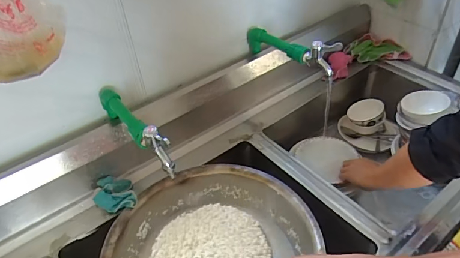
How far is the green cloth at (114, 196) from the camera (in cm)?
76.7
